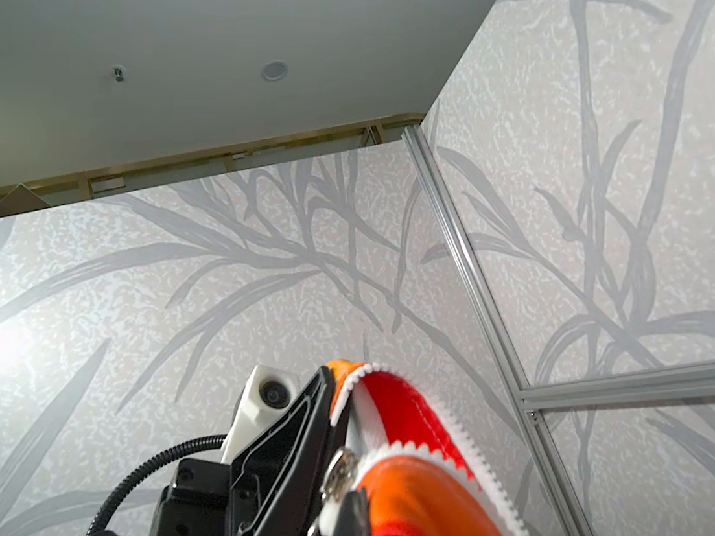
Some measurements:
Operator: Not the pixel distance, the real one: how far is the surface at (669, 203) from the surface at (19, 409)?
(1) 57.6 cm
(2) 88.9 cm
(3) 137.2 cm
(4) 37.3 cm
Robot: (2)
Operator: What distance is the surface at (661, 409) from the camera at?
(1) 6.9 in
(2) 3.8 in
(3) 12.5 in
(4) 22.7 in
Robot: (4)
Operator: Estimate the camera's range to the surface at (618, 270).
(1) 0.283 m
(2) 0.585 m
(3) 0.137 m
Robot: (2)
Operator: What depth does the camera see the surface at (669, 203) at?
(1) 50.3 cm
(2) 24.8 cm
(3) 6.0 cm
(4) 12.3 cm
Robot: (1)
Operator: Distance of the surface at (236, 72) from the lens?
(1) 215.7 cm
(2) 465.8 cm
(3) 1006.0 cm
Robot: (1)
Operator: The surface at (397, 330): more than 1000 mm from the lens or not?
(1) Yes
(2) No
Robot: (2)
